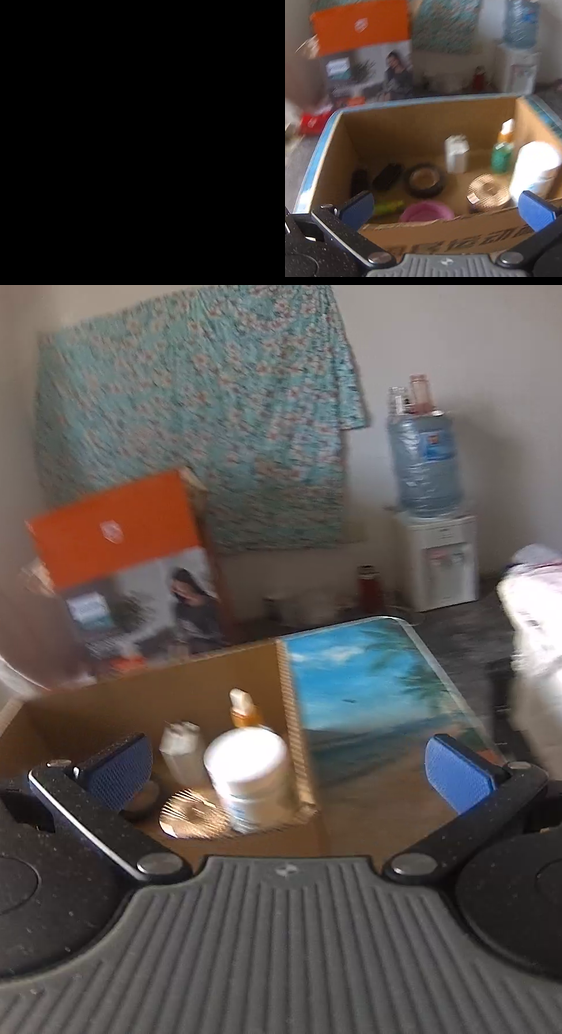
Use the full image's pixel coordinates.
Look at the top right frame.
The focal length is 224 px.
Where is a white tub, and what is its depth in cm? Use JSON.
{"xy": [535, 173], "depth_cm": 25.1}
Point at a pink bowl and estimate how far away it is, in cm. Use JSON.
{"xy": [426, 212], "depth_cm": 30.6}
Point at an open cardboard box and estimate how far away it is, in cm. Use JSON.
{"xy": [414, 128], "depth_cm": 38.4}
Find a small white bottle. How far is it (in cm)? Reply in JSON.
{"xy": [456, 153], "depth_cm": 36.2}
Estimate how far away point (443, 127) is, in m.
0.394
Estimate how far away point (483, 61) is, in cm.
176.1
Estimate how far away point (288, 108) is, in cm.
110.0
